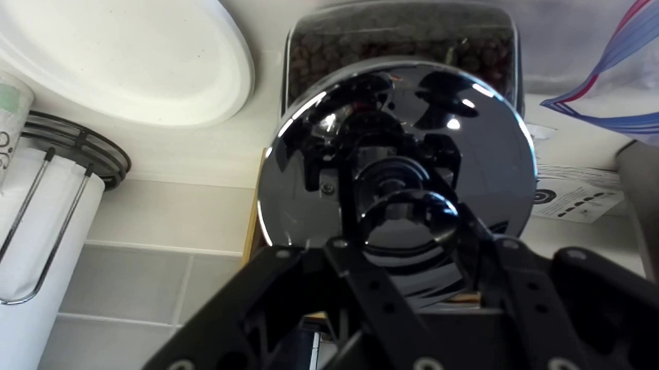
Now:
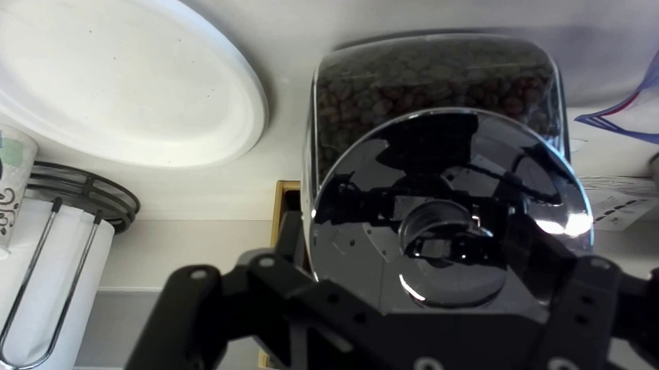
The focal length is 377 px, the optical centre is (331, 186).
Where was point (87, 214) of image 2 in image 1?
[78, 166]
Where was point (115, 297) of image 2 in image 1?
[102, 251]
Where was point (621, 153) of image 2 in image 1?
[589, 144]
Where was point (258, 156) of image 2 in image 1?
[245, 122]
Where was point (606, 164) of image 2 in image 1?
[575, 154]
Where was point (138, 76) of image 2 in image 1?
[132, 31]
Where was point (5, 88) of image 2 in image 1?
[4, 33]
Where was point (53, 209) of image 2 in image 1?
[46, 158]
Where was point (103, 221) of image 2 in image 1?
[94, 174]
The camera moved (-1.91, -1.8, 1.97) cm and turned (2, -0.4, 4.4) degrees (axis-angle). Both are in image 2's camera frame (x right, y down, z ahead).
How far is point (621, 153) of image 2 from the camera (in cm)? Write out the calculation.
In image 1: (589, 144)
Lens distortion: small
With the camera's turn undone = (589, 144) rotated by (-2, 0.4, -4.4) degrees = (588, 137)
Disparity in x = 588 − 621 = -33 px
Pixels from centre = 588 − 331 = 257 px
Depth = (focal length × move right − pixels from centre × move ahead) ÷ disparity = (377 × (-1.91) − 257 × 1.97) ÷ (-33) = (-720.07 − 506.29) ÷ (-33) = -1226.36 ÷ (-33) = 37.2 cm
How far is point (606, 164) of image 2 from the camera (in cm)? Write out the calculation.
In image 1: (575, 154)
Lens distortion: small
With the camera's turn undone = (575, 154) rotated by (-2, 0.4, -4.4) degrees = (575, 148)
Disparity in x = 575 − 606 = -31 px
Pixels from centre = 575 − 331 = 244 px
Depth = (focal length × move right − pixels from centre × move ahead) ÷ disparity = (377 × (-1.91) − 244 × 1.97) ÷ (-31) = (-720.07 − 480.68) ÷ (-31) = -1200.75 ÷ (-31) = 38.7 cm
